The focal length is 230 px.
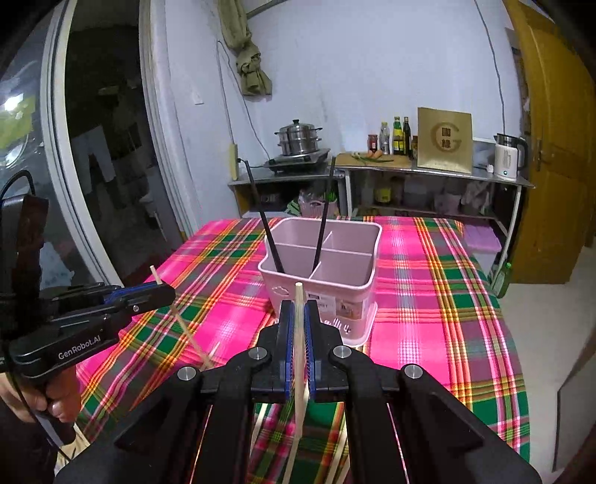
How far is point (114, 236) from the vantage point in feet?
7.500

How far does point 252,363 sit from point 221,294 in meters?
0.382

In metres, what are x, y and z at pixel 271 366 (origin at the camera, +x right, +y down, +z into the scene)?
(-0.009, 0.041, 0.073)

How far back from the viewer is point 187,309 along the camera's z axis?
399 millimetres

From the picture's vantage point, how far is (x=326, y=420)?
0.204 metres

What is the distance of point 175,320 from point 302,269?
266mm

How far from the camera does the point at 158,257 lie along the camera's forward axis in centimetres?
212.7

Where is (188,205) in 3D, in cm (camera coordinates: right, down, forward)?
(-61.8, -25.6, 119.7)

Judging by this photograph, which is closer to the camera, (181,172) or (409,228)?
(409,228)

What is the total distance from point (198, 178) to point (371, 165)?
3.045 feet

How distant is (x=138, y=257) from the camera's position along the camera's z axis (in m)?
2.222

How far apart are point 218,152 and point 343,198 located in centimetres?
79.6

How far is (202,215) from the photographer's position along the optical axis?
1257mm

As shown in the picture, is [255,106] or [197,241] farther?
[255,106]

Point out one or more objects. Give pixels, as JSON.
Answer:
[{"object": "basket", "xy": [335, 283]}, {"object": "kettle", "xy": [507, 156]}]

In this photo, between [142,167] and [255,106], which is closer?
[255,106]

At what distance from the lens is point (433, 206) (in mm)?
1282

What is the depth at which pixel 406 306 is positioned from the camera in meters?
0.326
